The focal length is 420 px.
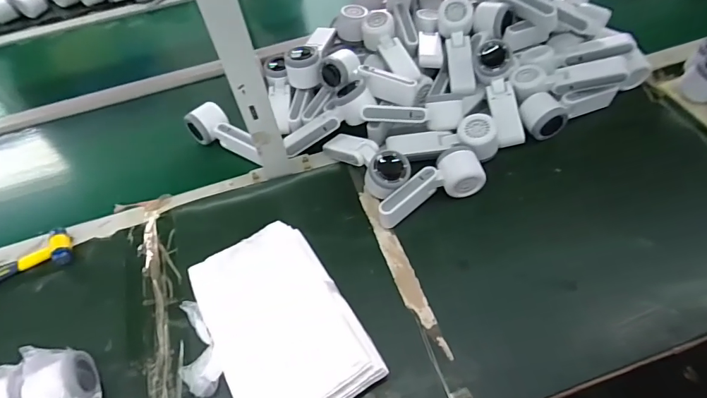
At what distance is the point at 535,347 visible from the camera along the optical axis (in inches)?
24.86

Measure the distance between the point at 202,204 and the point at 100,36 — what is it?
130.2cm

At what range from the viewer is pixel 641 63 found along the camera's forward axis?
2.121 feet

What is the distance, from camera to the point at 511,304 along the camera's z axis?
662 mm

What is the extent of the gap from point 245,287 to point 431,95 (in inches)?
16.62

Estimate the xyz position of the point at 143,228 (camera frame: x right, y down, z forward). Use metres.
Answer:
(-0.311, 0.043, 0.626)

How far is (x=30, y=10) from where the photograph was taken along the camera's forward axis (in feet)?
3.419

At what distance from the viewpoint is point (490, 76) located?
660mm

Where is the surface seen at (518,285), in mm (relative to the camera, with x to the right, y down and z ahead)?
(252, 132, 647)

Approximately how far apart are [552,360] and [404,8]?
616 mm

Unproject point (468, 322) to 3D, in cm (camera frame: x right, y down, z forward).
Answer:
(19.9, 21.5, 73.4)

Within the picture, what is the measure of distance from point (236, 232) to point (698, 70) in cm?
73.1

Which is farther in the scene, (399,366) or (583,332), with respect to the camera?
(583,332)

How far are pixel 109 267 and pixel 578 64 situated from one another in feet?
2.505

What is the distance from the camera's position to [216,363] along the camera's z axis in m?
0.458

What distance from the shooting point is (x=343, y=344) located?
0.467m

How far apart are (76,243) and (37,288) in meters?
0.077

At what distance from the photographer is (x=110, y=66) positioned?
162.1 centimetres

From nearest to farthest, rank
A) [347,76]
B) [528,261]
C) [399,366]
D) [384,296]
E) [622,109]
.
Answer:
[399,366] < [384,296] < [528,261] < [347,76] < [622,109]

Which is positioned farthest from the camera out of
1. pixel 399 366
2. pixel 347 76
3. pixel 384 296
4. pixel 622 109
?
pixel 622 109

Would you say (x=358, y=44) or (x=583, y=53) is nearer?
(x=583, y=53)

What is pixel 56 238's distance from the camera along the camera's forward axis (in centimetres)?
61.1

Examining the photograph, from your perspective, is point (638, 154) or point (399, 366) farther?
point (638, 154)
